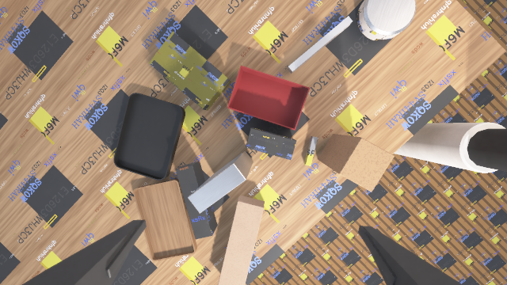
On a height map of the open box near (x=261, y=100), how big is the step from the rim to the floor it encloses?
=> ~0.030 m.
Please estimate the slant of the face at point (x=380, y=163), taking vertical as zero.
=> ~90 deg.
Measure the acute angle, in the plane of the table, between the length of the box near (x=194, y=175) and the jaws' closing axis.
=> ~74 deg.
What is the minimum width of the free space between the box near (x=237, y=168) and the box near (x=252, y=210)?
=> ~0.038 m.
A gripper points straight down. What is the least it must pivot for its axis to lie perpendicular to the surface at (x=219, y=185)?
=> ~0 deg.
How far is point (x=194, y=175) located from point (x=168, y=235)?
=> ~0.161 m.
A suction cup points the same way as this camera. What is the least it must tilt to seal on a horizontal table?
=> ~6 deg.
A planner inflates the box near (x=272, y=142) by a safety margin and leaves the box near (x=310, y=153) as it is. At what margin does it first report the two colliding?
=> ~0.032 m.
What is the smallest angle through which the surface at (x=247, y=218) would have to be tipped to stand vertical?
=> ~90 deg.
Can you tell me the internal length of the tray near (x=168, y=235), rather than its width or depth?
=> ~0.150 m.
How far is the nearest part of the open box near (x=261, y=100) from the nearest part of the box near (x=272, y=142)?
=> ~0.016 m.
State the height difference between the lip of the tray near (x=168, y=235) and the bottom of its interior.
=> ~0.010 m.
